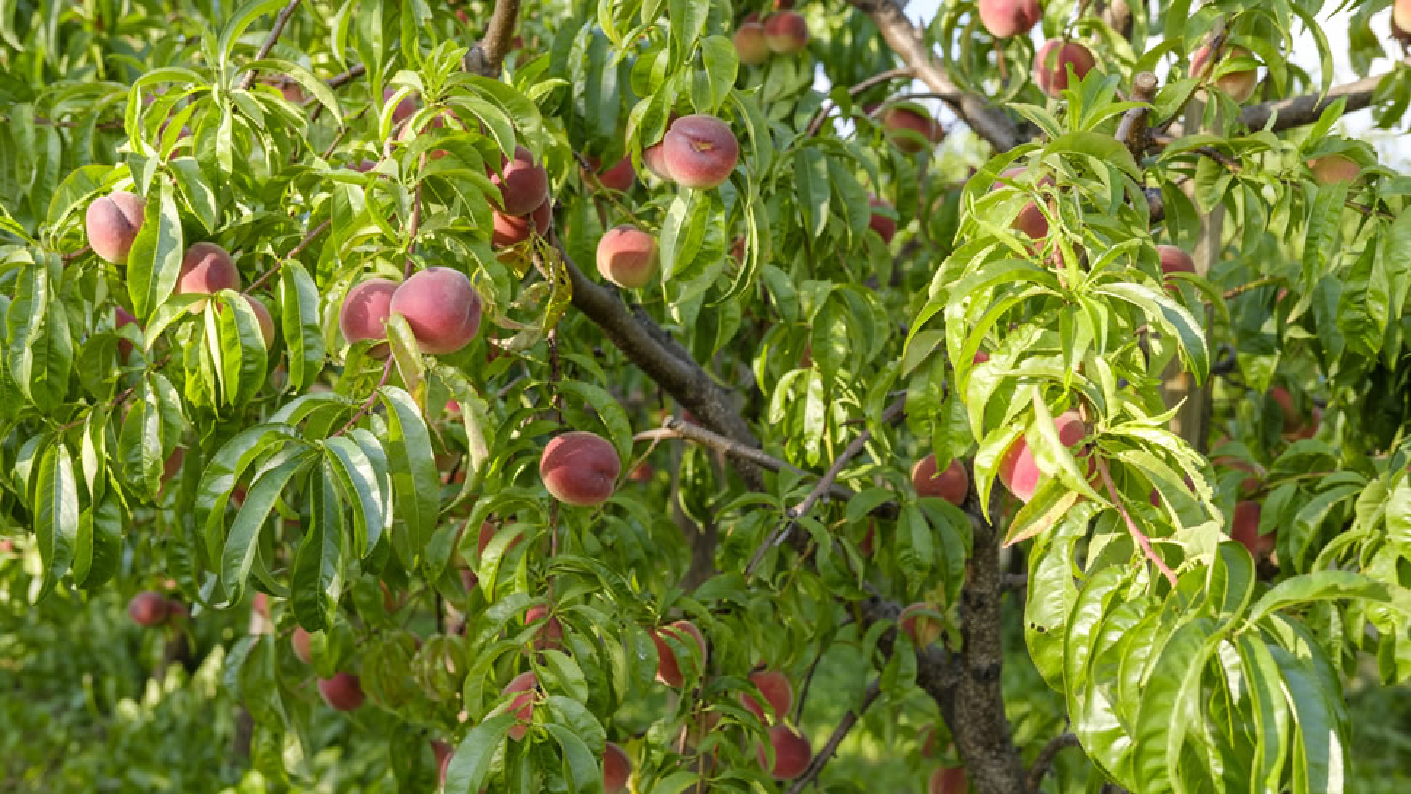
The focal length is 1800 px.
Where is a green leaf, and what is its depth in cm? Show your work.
Pixel: (56, 516)
Opposite edges: (42, 599), (60, 443)
Size in pixels = √((60 - 42)² + (599 - 443)²) = 157 px
Real size ≈ 11.8 cm
Distance = focal length × real size / size in pixels = 1800 × 11.8 / 157 = 135.3 cm
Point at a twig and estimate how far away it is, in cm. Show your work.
Pixel: (1133, 523)
Opposite edges: (1092, 456), (1172, 586)
Size in pixels = √((1172 - 1092)² + (586 - 456)²) = 153 px
Real size ≈ 9.3 cm
Distance = focal length × real size / size in pixels = 1800 × 9.3 / 153 = 109.4 cm
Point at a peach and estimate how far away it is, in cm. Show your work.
Pixel: (1024, 458)
Opposite edges: (1005, 485), (1079, 417)
Size in pixels = √((1079 - 1005)² + (485 - 417)²) = 100 px
Real size ≈ 7.1 cm
Distance = focal length × real size / size in pixels = 1800 × 7.1 / 100 = 127.8 cm
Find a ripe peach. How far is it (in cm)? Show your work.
Pixel: (439, 309)
Opposite edges: (409, 278), (469, 343)
Size in pixels = √((469 - 409)² + (343 - 278)²) = 88 px
Real size ≈ 6.4 cm
Distance = focal length × real size / size in pixels = 1800 × 6.4 / 88 = 130.9 cm
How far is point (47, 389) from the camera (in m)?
1.385
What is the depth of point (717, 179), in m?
1.504
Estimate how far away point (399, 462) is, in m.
1.227
